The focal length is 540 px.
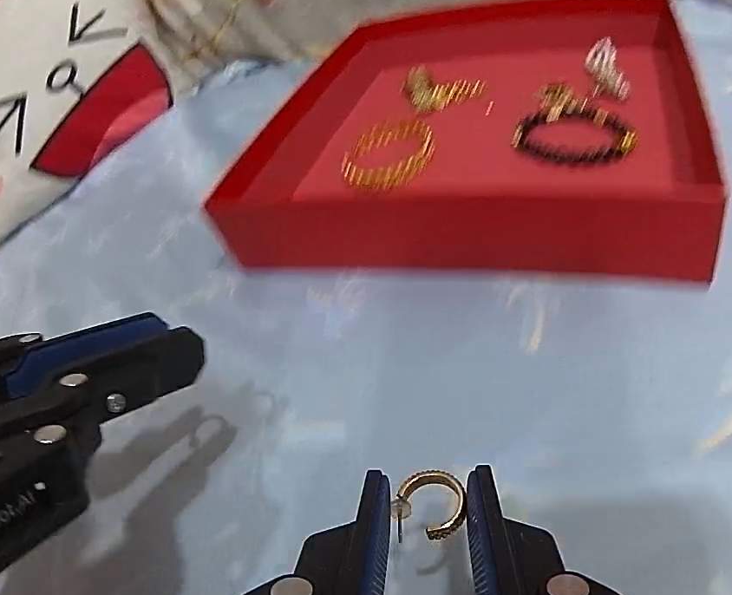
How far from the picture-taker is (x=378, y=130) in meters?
0.34

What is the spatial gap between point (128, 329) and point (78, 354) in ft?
0.06

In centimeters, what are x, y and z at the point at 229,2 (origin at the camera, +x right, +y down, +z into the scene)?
(-16.6, -34.6, 54.8)

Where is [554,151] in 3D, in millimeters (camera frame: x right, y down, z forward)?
(100, -81, 272)

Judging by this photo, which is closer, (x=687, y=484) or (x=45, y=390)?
(x=45, y=390)

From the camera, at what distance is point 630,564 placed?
0.414ft

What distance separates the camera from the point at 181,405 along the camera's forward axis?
231 mm

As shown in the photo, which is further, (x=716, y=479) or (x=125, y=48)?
(x=125, y=48)

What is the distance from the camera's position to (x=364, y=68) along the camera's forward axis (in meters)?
0.41

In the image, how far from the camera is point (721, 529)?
0.401 ft

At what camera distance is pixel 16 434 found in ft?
0.32

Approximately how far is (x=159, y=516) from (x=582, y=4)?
1.314ft

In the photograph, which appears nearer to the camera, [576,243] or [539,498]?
[539,498]

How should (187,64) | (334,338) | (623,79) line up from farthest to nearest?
(187,64) > (623,79) > (334,338)

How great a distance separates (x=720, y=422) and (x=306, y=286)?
194 millimetres

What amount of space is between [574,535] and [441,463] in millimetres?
51

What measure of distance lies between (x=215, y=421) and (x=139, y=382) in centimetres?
8.7

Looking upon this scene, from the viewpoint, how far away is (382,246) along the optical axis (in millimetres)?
243

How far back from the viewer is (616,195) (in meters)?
0.18

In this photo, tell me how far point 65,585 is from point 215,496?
8.3 cm

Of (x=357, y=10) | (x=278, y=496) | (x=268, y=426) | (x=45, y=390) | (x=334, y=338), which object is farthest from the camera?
(x=357, y=10)

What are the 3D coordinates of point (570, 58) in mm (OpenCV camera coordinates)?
(143, -179, 346)

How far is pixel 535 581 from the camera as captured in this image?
0.08m
